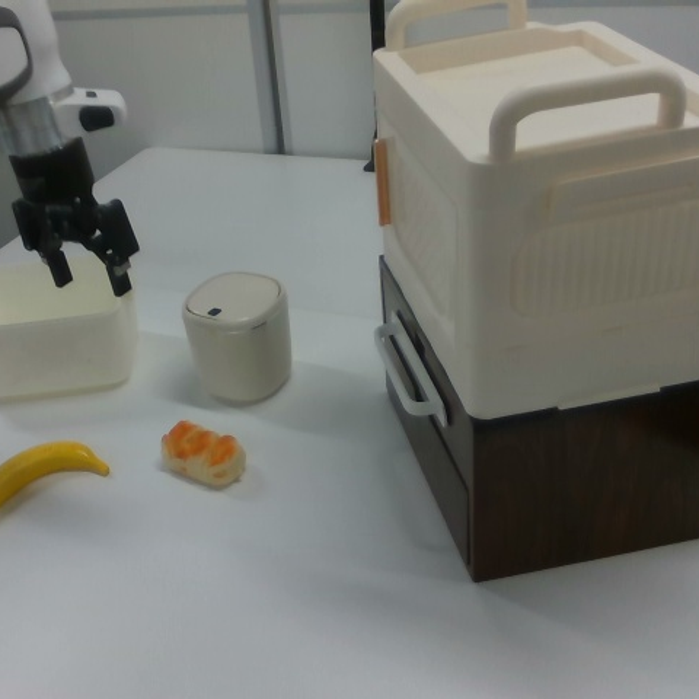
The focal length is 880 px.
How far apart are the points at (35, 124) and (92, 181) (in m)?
0.089
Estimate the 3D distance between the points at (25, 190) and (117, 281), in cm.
13.0
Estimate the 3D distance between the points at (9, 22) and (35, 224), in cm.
25.2
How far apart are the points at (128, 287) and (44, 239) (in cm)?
10.5
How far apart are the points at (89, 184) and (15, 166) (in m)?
0.074
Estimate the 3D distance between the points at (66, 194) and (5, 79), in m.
0.143
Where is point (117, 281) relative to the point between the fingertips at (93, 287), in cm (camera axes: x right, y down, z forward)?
3.2, -0.3, -4.1
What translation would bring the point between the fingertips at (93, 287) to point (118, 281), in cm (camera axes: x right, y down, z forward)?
3.3, -0.3, -4.2
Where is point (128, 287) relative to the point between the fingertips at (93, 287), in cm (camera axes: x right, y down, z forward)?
4.3, 0.2, -3.4
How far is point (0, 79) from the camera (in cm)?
75.4
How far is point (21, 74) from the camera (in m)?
0.777
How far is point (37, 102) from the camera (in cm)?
82.2
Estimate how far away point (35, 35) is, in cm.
80.3
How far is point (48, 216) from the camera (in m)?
0.915
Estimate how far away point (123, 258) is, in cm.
89.1
